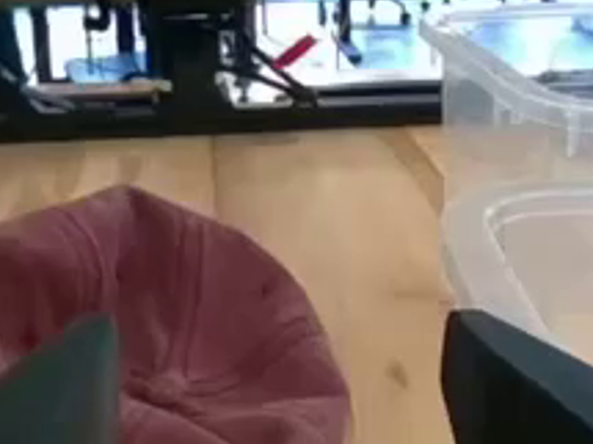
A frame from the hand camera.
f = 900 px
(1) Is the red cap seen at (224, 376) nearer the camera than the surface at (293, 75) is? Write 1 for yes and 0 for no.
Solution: 1
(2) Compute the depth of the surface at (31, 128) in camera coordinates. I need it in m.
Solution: about 0.734 m
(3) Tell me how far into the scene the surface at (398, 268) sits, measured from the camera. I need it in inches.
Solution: about 20.9 in
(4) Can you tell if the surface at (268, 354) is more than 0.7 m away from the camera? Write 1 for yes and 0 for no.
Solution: 0
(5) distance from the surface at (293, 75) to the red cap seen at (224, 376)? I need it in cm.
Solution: about 51.1 cm
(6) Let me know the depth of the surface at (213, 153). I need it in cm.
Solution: about 71.1 cm
